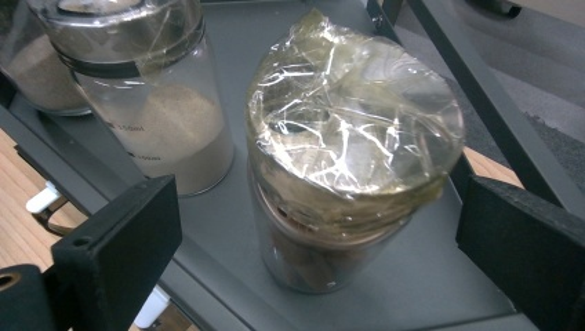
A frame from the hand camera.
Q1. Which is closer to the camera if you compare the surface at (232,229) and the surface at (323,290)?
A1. the surface at (323,290)

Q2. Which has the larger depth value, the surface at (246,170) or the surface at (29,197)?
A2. the surface at (29,197)

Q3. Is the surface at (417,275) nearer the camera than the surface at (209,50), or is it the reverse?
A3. the surface at (209,50)

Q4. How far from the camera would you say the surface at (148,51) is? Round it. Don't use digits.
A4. ten centimetres

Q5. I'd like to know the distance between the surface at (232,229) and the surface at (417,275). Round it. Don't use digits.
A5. ten centimetres

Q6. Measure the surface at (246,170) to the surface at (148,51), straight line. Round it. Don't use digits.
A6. nine centimetres

